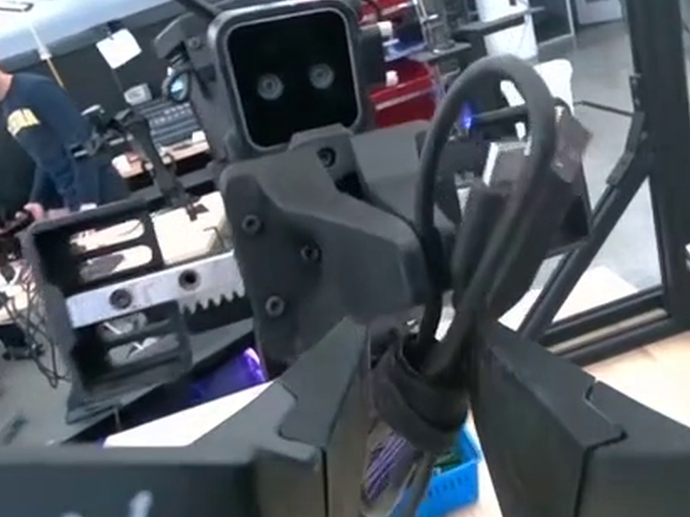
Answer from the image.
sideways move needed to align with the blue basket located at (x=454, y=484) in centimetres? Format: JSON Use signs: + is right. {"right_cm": 6.1}
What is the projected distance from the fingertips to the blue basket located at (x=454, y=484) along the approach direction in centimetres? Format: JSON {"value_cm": 27.5}
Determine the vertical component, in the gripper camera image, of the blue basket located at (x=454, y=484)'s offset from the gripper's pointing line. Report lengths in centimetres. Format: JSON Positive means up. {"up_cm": -29.9}
